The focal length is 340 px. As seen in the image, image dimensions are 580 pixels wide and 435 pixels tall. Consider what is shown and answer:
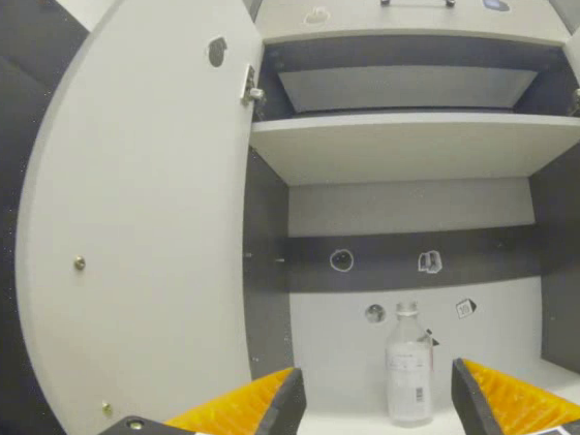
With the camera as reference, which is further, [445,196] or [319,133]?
[445,196]

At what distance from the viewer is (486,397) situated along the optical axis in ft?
0.323

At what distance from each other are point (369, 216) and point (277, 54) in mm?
371

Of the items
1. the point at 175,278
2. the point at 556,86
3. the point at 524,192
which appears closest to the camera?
the point at 175,278

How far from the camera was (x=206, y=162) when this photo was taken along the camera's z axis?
33.3 centimetres

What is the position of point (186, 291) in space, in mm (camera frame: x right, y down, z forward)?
(-97, 76, 287)

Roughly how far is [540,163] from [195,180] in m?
0.564

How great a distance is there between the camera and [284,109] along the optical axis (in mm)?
593

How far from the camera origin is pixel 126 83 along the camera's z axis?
20.9 centimetres

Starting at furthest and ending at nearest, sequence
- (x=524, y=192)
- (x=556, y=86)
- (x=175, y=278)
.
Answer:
1. (x=524, y=192)
2. (x=556, y=86)
3. (x=175, y=278)

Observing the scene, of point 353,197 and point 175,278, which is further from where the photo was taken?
point 353,197

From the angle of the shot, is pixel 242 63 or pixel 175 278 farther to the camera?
pixel 242 63

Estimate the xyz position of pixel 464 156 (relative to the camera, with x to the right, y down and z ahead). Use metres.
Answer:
(0.280, -0.113, 0.472)

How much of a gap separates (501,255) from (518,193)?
0.499ft

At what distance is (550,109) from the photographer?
411 millimetres

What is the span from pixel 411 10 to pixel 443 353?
68.2 cm

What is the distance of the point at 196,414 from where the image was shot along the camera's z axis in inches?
4.23

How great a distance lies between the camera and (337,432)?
14.41 inches

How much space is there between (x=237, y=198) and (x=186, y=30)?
0.227 m

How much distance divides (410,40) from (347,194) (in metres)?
0.340

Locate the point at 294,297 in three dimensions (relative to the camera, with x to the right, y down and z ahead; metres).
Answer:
(0.003, 0.169, 0.605)

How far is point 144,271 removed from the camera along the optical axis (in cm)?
23.7

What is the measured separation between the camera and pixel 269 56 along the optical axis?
19.26 inches
